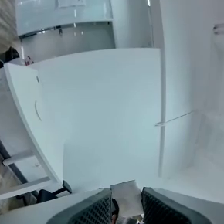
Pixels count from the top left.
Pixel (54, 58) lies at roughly 1.03 meters from the camera.
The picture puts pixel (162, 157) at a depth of 1.82 meters.
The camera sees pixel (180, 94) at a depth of 1.54 meters.
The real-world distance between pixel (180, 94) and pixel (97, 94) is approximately 1.19 meters.
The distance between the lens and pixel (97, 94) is 1.24 meters.
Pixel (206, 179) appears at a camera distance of 1.86 meters.
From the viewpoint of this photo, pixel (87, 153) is 1.41 meters away.
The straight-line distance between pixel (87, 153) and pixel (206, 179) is 2.70 meters.
